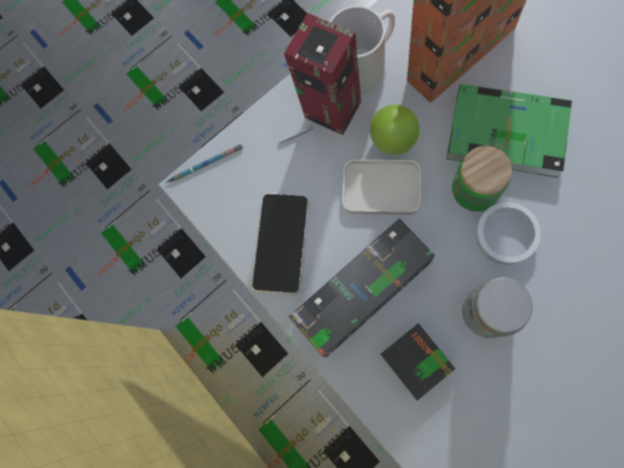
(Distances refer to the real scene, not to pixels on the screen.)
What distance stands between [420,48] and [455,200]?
0.231m

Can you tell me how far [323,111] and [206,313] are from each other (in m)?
0.820

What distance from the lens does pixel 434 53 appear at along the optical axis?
0.731 meters

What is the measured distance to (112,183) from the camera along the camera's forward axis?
1587mm

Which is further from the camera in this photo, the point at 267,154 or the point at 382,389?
the point at 267,154

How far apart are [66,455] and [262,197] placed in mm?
447

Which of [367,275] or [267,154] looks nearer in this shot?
[367,275]

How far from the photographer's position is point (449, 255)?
801 mm

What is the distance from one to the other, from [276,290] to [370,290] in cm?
15.4

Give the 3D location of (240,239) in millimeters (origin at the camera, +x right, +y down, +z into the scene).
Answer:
(-113, 9, 850)

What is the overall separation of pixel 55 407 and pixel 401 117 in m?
0.656

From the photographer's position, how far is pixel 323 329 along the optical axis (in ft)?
2.419

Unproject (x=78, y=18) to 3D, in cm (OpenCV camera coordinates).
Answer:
(-73.6, -68.2, 173.5)

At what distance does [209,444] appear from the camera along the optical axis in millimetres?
1153

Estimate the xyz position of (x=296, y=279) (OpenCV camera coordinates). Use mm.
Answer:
(-23, 69, 815)

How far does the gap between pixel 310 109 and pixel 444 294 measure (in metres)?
0.352

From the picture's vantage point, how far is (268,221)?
84.2cm

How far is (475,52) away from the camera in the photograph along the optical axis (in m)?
0.820

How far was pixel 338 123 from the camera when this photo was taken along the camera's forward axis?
0.827 metres

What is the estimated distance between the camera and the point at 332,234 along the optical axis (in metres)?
0.833
